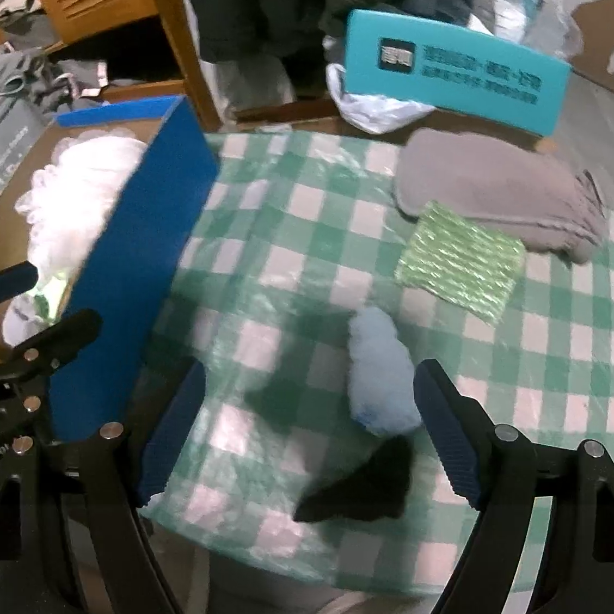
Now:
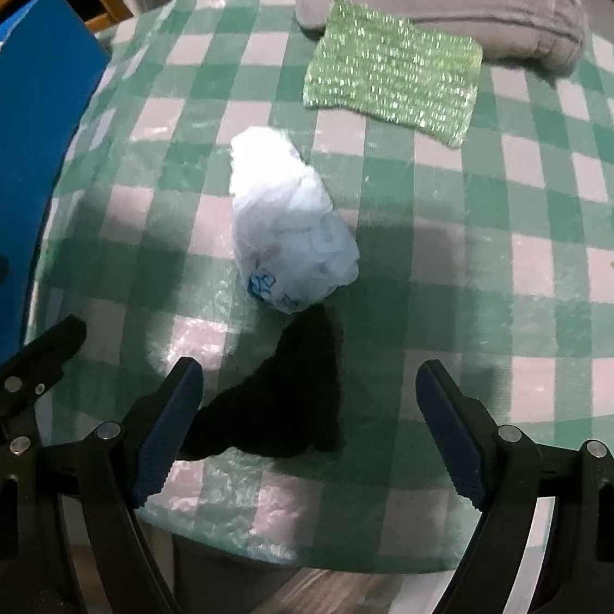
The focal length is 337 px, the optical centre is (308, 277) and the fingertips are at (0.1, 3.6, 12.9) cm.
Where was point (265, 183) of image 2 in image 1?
[376, 352]
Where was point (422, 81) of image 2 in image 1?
[480, 275]
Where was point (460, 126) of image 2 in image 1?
[498, 310]
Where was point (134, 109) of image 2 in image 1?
[261, 252]
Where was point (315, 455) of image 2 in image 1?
[386, 521]
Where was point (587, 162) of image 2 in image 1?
[582, 329]
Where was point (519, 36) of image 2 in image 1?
[554, 237]
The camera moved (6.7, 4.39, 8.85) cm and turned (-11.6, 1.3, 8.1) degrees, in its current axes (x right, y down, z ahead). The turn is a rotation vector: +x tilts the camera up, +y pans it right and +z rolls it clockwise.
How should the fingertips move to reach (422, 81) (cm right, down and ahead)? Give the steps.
In image 1: (480, 275)
Lens distortion: too large to triangulate
Estimated depth ≈ 17.0 cm
Right of the camera ≈ 6.9 cm
Down from the camera ≈ -11.8 cm
Offset = (right, down, depth) - fingertips = (6.9, -11.8, 17.0) - (0.1, 3.6, 12.9) = (6.8, -15.4, 4.1) cm
If I closed now, would that point be between the fingertips? no
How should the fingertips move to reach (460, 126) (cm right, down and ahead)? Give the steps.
In image 1: (498, 310)
Lens distortion: too large to triangulate
Estimated depth ≈ 17.6 cm
Right of the camera ≈ 9.3 cm
Down from the camera ≈ -9.2 cm
Offset = (right, down, depth) - fingertips = (9.3, -9.2, 17.6) - (0.1, 3.6, 12.9) = (9.2, -12.8, 4.7) cm
If I closed now, would that point be between the fingertips? no
